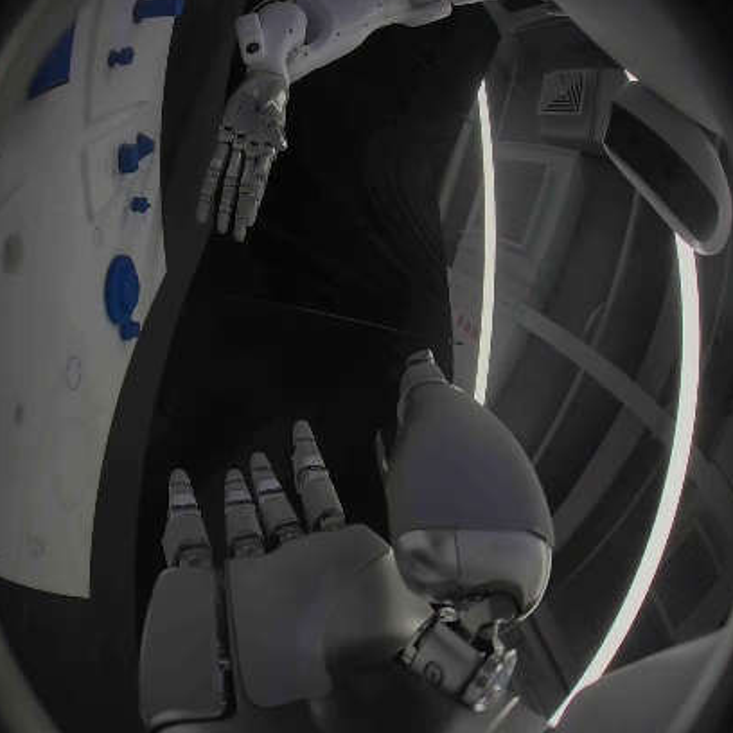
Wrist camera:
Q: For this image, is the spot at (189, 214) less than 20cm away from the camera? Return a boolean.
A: false
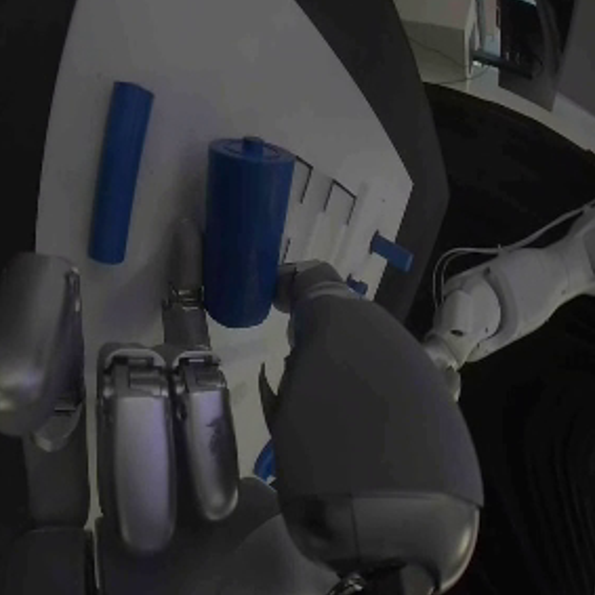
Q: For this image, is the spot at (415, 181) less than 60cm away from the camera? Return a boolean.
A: true
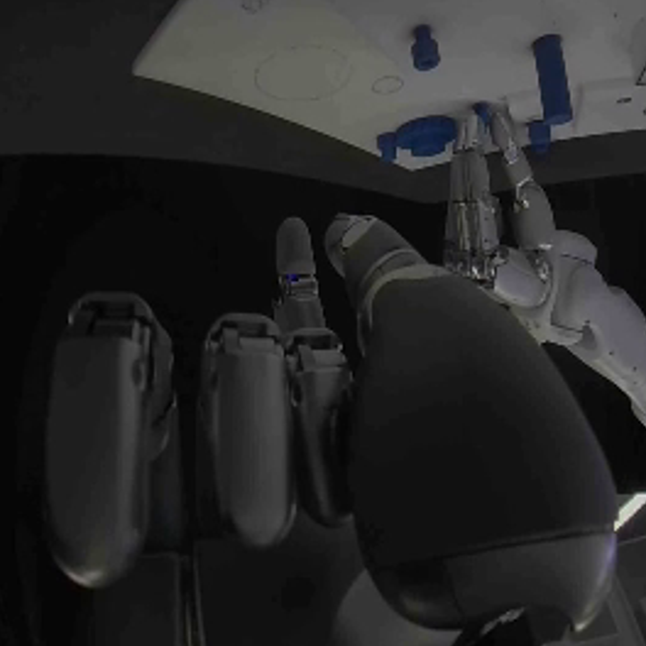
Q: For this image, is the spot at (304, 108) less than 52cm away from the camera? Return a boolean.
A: true
